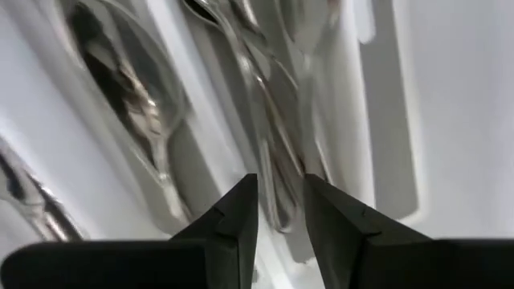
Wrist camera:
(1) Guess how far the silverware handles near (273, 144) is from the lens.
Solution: Around 0.129m
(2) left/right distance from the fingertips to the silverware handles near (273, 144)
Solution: 0.002m left
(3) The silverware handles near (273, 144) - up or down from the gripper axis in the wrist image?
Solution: Up
